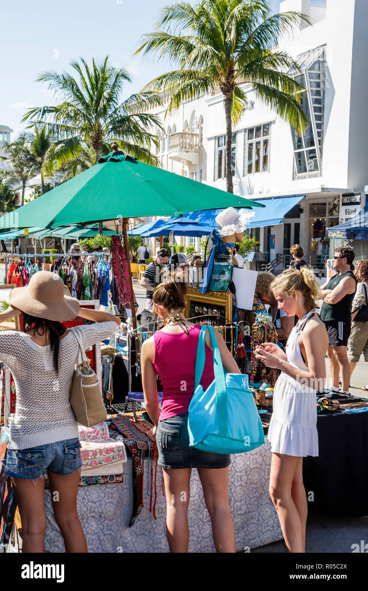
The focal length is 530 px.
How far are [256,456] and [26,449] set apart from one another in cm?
165

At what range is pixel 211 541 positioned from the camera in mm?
3500

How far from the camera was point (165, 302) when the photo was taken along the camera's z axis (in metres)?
2.93

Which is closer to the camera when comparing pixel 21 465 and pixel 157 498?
pixel 21 465

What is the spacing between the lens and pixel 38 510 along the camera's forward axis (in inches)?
107

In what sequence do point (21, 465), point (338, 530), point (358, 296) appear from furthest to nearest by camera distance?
point (358, 296)
point (338, 530)
point (21, 465)

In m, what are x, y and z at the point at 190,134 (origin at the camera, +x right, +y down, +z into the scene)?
(0.37, -9.12, 29.98)

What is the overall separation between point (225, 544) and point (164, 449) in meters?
0.59

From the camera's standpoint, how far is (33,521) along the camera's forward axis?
8.86ft

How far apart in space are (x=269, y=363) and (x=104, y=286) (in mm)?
5360

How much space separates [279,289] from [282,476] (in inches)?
43.8

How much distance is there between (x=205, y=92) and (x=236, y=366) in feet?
56.4

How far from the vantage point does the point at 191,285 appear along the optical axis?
17.4ft

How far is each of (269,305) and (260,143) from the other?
19.9 metres

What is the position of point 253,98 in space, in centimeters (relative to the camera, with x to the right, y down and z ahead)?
(315, -892, 2391)

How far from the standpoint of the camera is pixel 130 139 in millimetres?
23359

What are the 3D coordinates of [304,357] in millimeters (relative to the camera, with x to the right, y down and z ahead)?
(728, 376, 3189)

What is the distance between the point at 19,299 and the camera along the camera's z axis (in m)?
2.76

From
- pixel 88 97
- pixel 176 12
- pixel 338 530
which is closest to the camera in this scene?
pixel 338 530

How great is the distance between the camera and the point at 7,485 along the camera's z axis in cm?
321

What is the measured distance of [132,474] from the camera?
11.0ft

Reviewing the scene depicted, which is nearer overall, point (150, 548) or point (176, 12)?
point (150, 548)

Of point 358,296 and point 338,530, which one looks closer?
point 338,530
